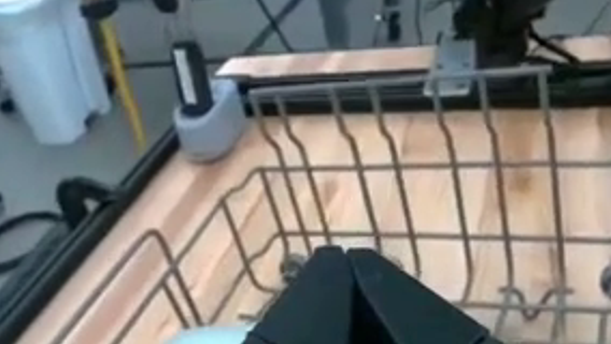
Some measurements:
I'd like the distance from the camera to the surface at (196, 115). In inches, please. 30.5 inches
I'd like the distance from the camera to the surface at (455, 325). In inches, please. 3.1 inches
I'd like the distance from the camera to the surface at (106, 80). In inches, please. 126.3 inches
